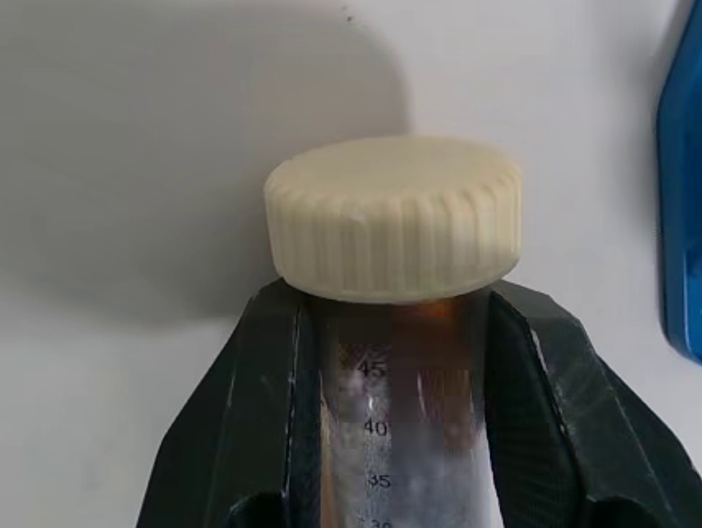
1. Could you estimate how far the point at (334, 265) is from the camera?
7.6 cm.
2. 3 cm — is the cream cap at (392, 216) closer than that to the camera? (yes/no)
No.
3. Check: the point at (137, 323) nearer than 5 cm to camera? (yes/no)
No.
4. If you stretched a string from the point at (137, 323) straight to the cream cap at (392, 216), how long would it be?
4.6 cm.
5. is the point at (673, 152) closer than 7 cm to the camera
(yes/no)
No.
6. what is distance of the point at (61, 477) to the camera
10.1 cm.
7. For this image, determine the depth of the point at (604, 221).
12.8 cm.
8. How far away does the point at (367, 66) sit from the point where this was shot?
9.7 cm.
